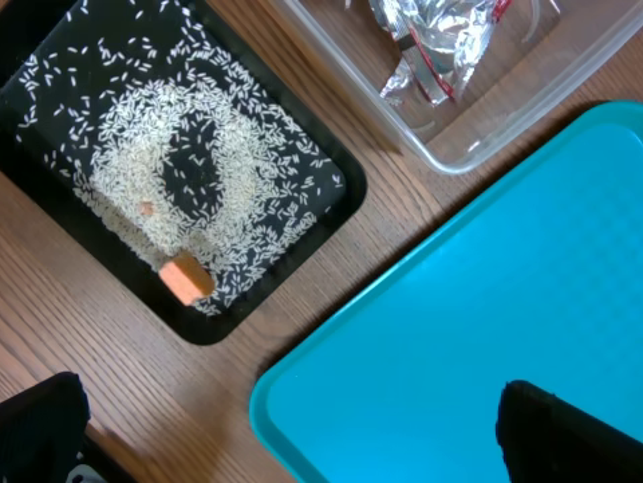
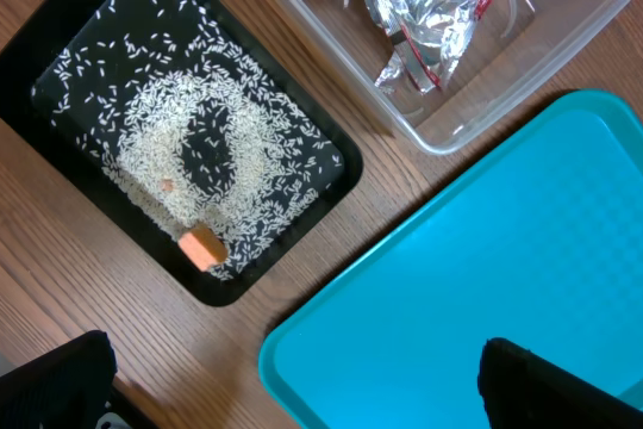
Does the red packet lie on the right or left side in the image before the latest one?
right
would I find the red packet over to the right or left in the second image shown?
right
